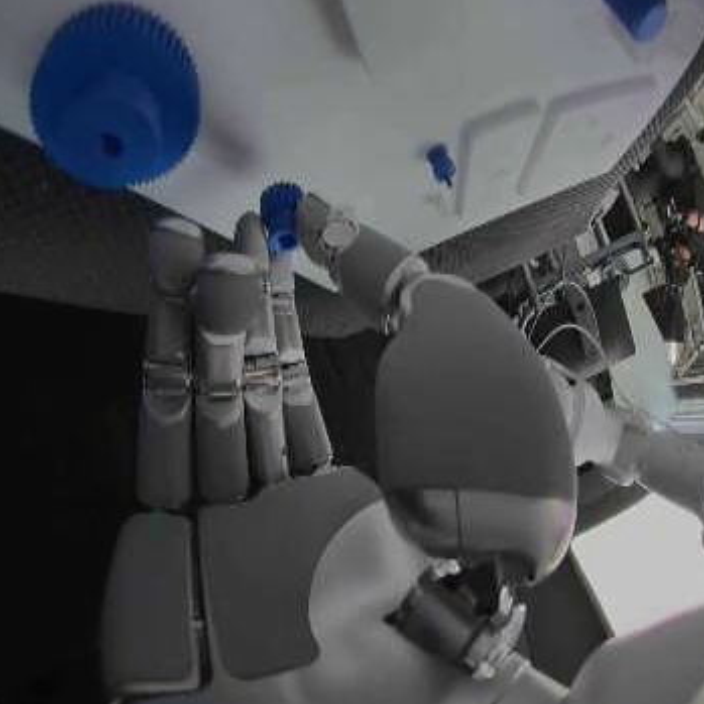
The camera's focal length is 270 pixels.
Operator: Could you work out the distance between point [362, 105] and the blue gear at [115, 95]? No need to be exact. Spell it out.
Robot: Ten centimetres
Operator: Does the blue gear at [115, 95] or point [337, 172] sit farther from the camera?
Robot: Point [337, 172]
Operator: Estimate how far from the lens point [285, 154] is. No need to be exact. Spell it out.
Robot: Twelve centimetres
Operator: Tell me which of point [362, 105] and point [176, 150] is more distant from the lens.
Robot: Point [362, 105]
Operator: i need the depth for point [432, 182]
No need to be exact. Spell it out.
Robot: Eighteen centimetres
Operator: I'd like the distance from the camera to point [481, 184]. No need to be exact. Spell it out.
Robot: Nineteen centimetres
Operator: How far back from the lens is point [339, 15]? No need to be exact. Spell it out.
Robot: Six centimetres
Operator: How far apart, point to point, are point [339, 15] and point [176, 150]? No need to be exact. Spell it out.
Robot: Seven centimetres
